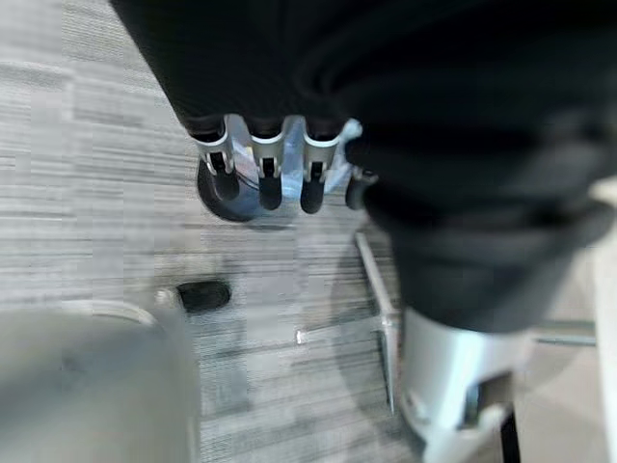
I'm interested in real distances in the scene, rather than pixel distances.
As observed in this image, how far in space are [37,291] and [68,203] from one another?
5.92 inches

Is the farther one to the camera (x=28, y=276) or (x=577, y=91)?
(x=28, y=276)

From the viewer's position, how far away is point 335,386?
2.159 feet

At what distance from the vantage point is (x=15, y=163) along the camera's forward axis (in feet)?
1.580

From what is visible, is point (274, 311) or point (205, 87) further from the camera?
point (274, 311)

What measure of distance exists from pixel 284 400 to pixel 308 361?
0.089 metres

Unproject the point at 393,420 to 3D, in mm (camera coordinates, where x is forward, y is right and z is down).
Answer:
(706, 184, 400)

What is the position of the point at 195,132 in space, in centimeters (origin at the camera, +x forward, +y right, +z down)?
(12.0, -4.8, -4.6)

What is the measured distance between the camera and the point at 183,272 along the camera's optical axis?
0.561 metres

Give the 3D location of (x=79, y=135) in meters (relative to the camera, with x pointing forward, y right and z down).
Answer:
(0.517, -0.403, -0.194)

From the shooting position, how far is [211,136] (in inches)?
5.15

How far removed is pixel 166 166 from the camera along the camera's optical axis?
22.17 inches

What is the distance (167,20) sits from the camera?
0.189 feet

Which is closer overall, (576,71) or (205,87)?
(576,71)

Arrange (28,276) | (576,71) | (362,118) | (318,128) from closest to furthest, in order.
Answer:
(576,71)
(362,118)
(318,128)
(28,276)

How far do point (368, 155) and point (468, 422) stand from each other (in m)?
0.067

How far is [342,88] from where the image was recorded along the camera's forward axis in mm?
61

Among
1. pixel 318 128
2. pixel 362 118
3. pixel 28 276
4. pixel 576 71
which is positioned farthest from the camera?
pixel 28 276

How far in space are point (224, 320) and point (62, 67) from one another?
52.5 centimetres

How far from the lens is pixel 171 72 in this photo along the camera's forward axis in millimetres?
74

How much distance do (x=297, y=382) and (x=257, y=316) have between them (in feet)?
0.534

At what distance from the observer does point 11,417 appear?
5.84 inches

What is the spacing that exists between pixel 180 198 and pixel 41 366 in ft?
1.433
